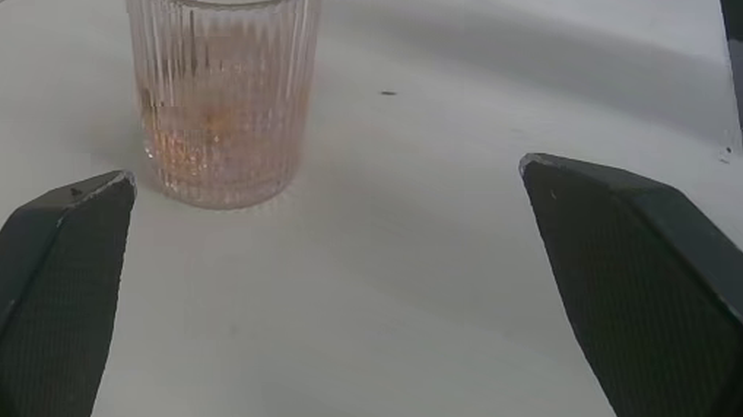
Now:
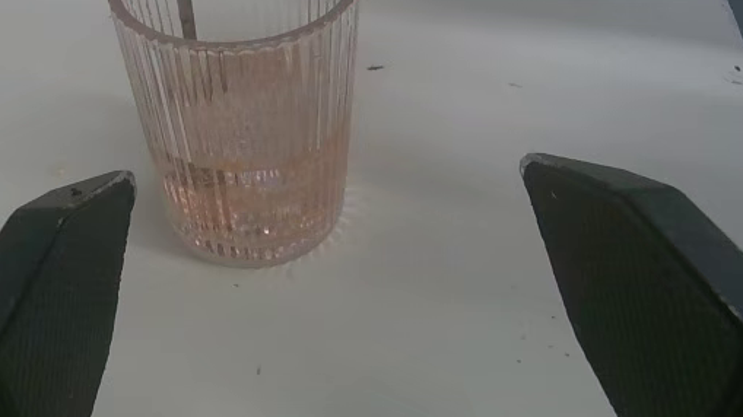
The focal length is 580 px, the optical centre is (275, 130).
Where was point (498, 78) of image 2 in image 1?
[497, 121]
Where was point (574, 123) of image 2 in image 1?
hidden
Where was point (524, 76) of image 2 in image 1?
[522, 124]
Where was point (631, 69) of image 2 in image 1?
[622, 134]
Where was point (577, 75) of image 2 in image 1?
[571, 131]
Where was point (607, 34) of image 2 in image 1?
[608, 100]
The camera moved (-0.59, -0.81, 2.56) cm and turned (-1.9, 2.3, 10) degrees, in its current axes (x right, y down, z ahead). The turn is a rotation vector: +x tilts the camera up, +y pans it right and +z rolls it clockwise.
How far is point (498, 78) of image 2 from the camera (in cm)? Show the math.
Match in image 1: (497, 121)
Lens distortion: small
Corrected for the turn = (497, 121) rotated by (1.9, -2.3, -10) degrees = (465, 66)
Parallax in x = 465 - 498 = -33 px
Pixels from centre = 465 - 275 = 190 px
Depth = (focal length × move right - pixels from centre × move ahead) / parallax = (580 × (-0.59) - 190 × 2.56) / (-33) = (-342.2 - 486.4) / (-33) = -828.6 / (-33) = 25.1 cm
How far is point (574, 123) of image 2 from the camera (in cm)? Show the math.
Match in image 1: hidden, so can't triangulate
Depth ≈ 23.3 cm
